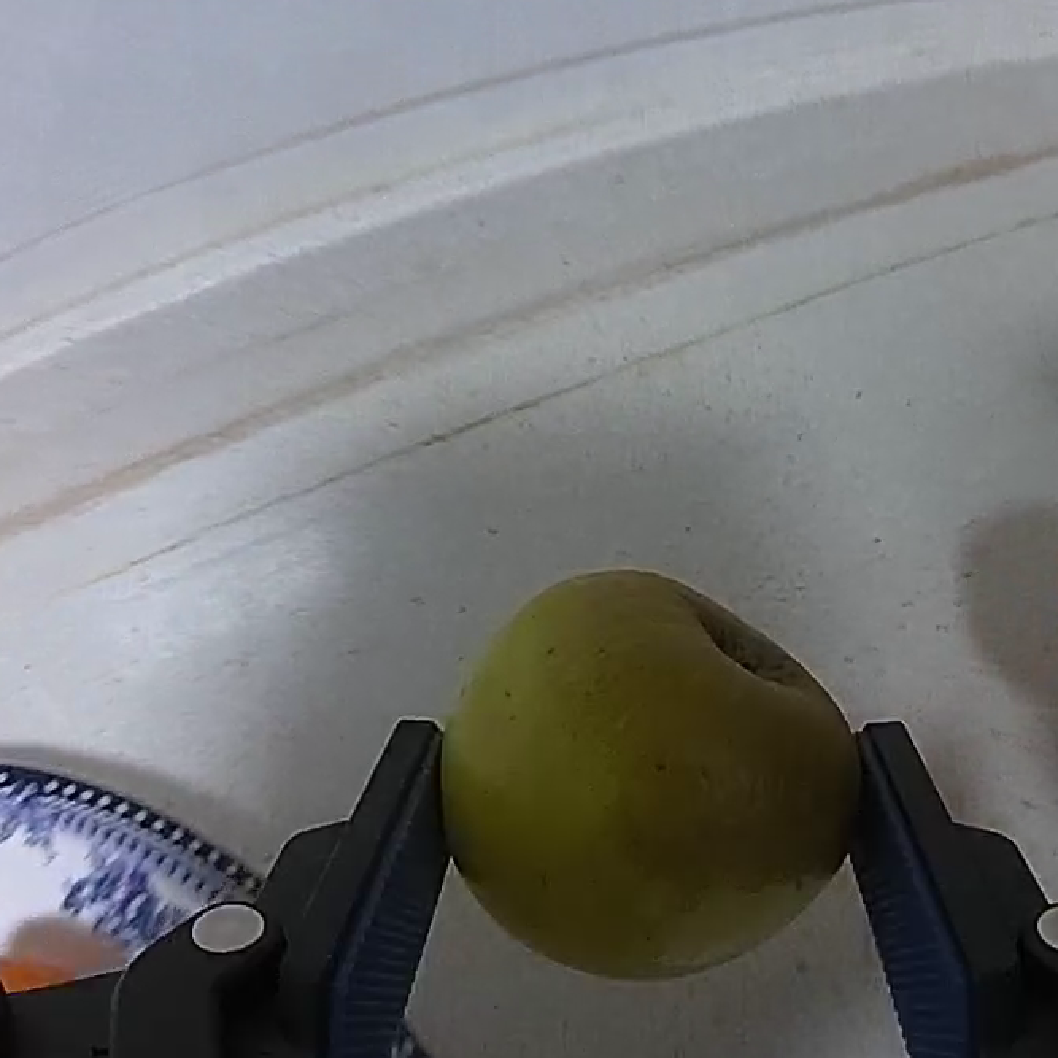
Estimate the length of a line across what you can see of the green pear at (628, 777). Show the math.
Actual size ~ 4.6 cm
Edge pixels: (481, 655), (796, 917)
Size in pixels = sqrt((796 - 481)**2 + (917 - 655)**2) = 410 px
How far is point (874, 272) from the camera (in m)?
0.267
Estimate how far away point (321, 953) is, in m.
0.075
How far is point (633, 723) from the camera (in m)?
0.096
